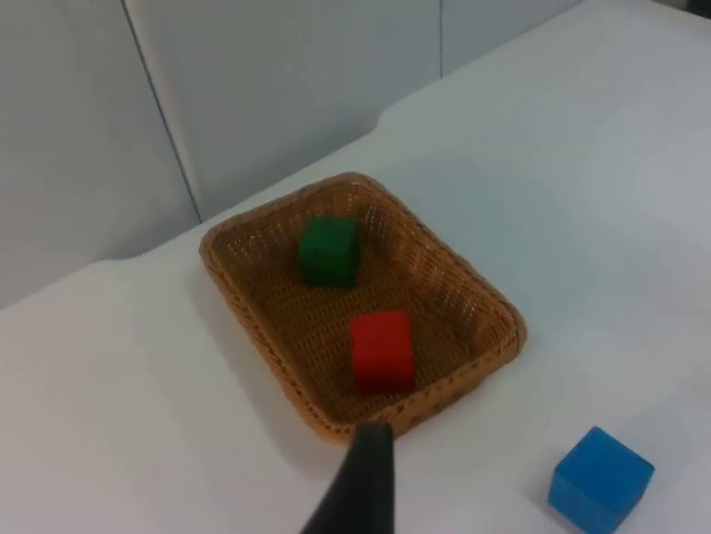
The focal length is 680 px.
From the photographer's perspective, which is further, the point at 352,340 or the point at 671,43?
the point at 671,43

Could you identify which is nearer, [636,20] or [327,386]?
[327,386]

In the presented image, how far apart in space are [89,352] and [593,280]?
489 mm

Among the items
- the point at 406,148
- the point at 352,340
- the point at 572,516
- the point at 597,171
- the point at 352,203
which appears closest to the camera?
the point at 572,516

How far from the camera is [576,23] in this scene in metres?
1.034

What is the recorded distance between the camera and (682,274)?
2.162 ft

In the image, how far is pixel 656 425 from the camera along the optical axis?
54.9 centimetres

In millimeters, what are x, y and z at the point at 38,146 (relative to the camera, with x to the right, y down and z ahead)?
(-299, -123, 639)

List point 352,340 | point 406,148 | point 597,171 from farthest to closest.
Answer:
1. point 406,148
2. point 597,171
3. point 352,340

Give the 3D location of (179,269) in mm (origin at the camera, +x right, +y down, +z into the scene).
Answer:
(-191, -10, 723)

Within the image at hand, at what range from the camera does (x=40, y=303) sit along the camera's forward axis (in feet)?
2.314

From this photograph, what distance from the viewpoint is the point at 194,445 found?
571 mm

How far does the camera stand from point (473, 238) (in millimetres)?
720

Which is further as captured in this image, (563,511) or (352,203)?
(352,203)

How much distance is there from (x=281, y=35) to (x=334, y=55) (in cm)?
8.4

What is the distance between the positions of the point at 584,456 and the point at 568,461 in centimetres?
1.2

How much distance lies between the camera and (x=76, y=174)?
677mm

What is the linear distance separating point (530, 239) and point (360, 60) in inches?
12.39

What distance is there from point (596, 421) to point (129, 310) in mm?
450

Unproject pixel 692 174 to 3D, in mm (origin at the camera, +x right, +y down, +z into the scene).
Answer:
(369, -117, 762)

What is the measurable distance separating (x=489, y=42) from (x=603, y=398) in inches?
23.78

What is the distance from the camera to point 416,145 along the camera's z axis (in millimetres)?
848

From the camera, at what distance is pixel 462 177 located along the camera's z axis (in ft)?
2.608
